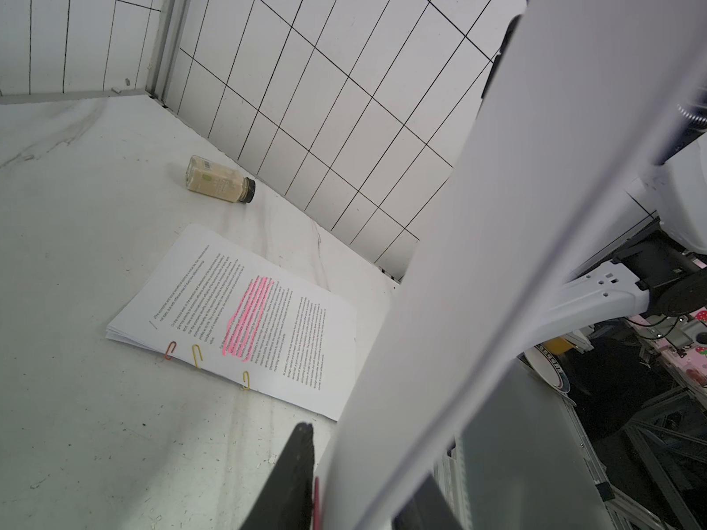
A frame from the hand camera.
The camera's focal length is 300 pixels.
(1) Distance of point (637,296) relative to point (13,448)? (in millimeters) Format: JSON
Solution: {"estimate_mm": 640}
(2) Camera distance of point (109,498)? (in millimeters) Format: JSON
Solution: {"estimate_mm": 218}
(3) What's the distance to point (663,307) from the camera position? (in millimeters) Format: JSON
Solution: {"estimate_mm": 384}
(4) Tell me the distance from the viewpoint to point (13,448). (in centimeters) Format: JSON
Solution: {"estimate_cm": 20.5}
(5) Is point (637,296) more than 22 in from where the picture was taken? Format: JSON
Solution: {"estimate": false}
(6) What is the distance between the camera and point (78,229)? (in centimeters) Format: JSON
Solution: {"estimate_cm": 33.4}
